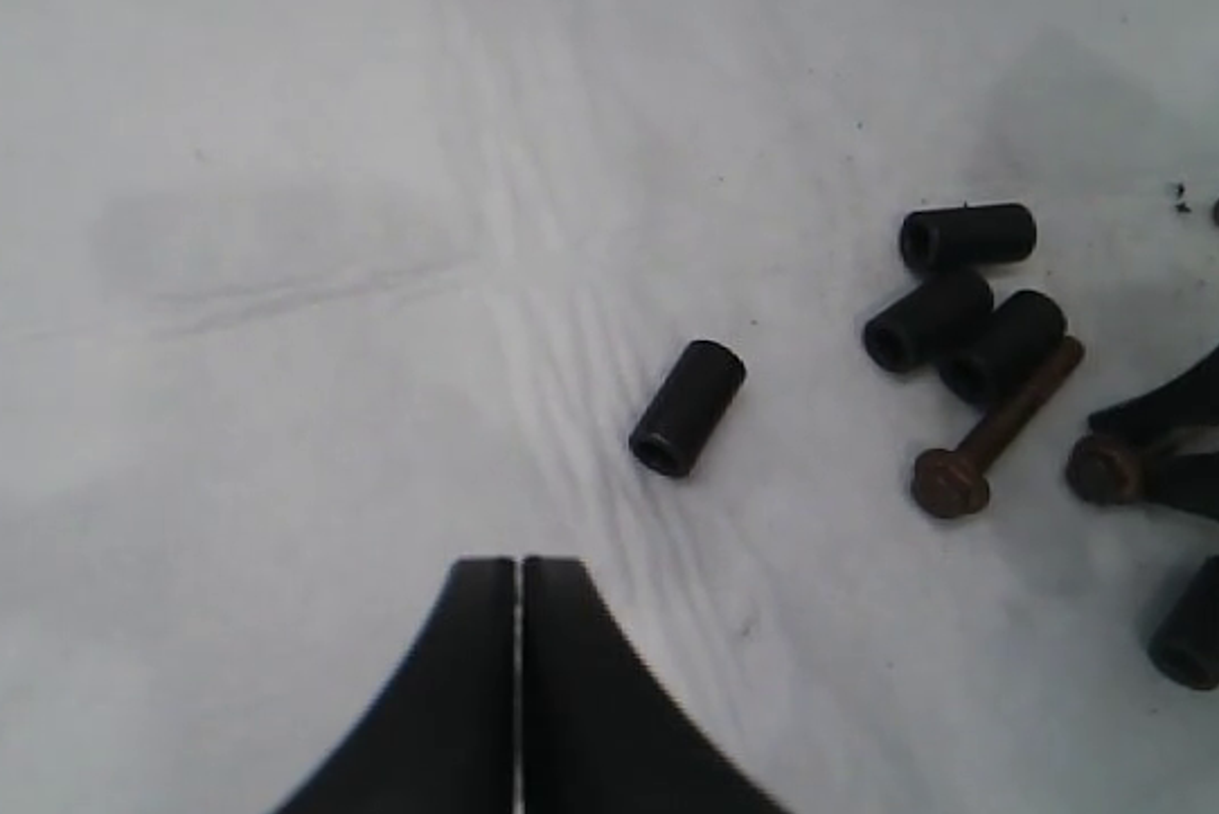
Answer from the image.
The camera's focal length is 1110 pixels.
What's the depth of the bolt at (949, 476) in this frame?

28.9 cm

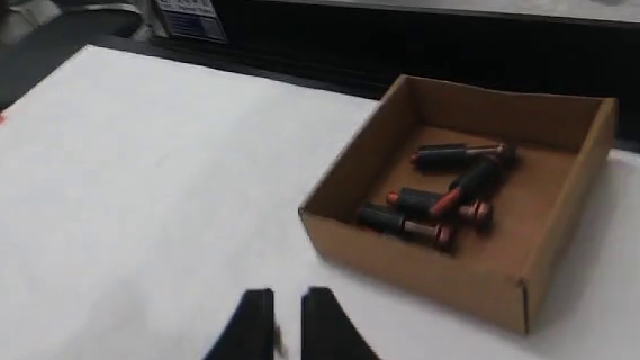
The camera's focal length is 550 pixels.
What's the depth of the white cloth in this frame?

53.5 cm

